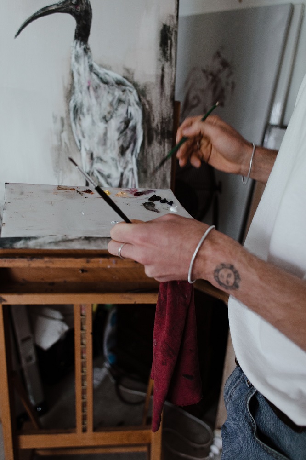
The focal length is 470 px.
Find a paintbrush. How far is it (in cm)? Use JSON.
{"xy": [182, 140], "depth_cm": 85.5}
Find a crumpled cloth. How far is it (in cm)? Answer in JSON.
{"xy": [175, 348], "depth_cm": 77.3}
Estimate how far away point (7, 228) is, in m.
0.715
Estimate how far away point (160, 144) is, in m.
1.029
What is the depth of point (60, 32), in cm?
94.2
